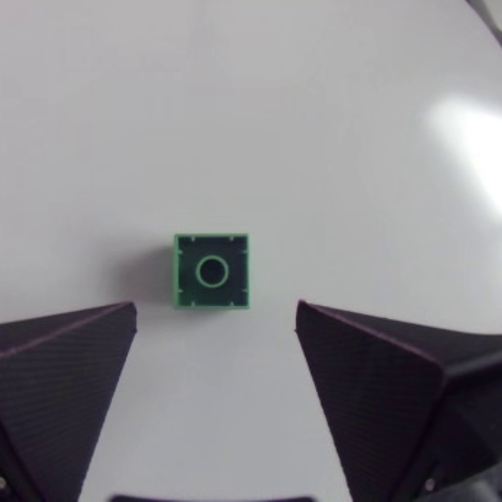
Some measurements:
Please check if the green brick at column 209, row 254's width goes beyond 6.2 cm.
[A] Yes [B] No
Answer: [B] No
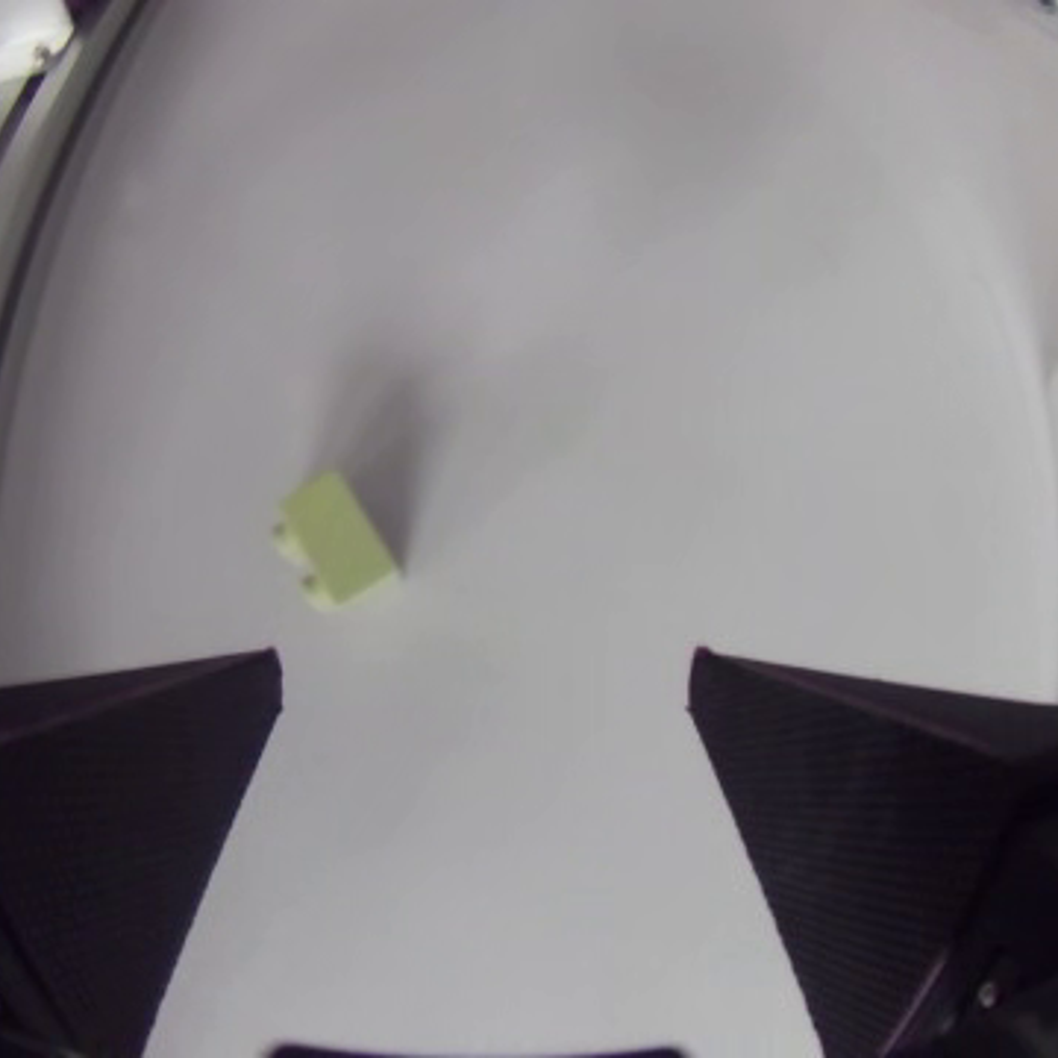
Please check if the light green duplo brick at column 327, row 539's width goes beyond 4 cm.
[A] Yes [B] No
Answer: [B] No
